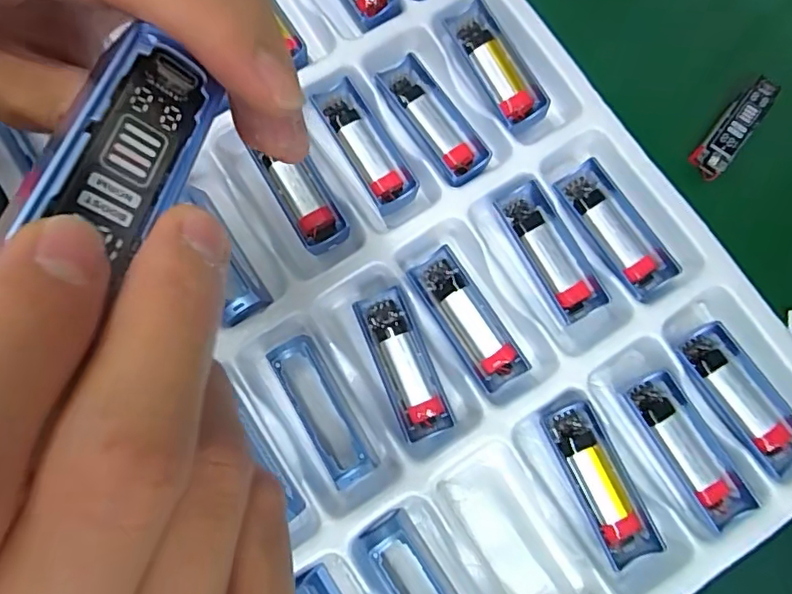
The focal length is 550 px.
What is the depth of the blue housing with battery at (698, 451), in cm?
28.5
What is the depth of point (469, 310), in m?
0.291
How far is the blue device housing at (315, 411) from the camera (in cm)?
29.1
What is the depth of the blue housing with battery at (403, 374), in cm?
29.3
